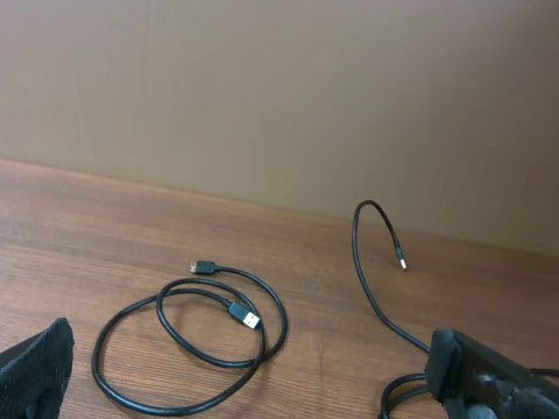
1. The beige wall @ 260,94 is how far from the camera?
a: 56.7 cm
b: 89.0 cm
a: 56.7 cm
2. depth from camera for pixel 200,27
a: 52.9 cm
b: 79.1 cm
a: 52.9 cm
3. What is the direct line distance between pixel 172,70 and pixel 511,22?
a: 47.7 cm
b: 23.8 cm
a: 47.7 cm
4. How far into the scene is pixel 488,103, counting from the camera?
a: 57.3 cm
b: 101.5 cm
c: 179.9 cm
a: 57.3 cm
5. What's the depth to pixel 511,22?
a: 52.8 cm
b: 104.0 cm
a: 52.8 cm
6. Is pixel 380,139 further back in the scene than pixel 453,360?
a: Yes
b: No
a: Yes
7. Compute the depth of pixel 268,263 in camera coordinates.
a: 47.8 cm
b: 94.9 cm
a: 47.8 cm
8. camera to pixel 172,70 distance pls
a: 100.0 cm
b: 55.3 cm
b: 55.3 cm
